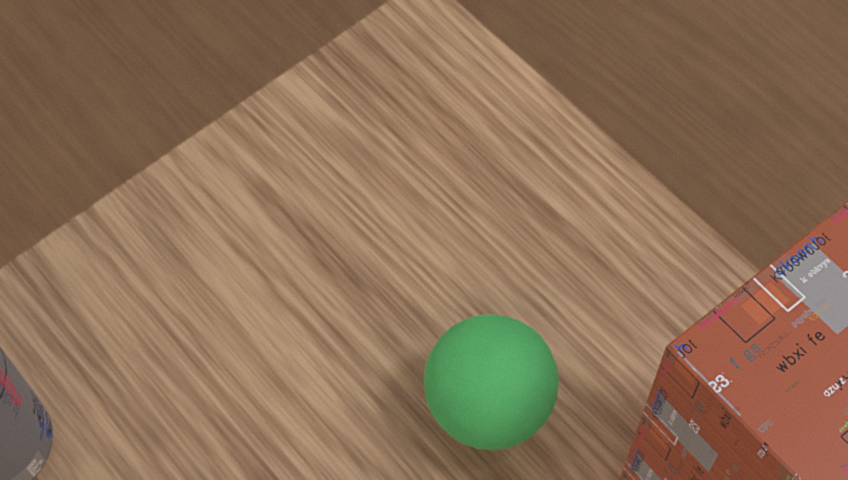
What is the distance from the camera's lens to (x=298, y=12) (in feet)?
4.912

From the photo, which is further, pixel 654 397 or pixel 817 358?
pixel 654 397

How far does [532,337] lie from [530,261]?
0.078 meters

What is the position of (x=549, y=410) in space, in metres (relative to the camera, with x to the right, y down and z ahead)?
(0.052, 0.070, 0.541)

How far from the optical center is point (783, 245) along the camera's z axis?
1342 millimetres

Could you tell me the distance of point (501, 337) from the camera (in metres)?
0.533

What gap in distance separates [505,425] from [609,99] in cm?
94.6

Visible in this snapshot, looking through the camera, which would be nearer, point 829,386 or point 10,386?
point 829,386

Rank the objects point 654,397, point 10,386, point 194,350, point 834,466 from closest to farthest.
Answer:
1. point 834,466
2. point 654,397
3. point 10,386
4. point 194,350

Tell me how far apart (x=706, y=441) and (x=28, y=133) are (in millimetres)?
1142

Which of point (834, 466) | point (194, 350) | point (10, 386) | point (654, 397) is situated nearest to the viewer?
point (834, 466)

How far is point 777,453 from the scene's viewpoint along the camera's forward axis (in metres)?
0.389

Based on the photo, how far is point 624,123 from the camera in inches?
55.77

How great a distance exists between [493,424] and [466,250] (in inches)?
4.38

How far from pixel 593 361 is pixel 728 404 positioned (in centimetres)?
19.2

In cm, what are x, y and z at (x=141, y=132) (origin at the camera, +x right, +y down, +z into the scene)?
(-30.6, -11.7, 142.3)

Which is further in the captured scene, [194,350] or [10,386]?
[194,350]

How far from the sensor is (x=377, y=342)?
59.4cm

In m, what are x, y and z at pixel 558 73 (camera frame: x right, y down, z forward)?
(0.149, -0.184, 1.450)

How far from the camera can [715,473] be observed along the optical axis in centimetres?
43.5

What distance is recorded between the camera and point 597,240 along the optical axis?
616 millimetres

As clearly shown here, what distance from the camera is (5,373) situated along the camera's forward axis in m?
0.510
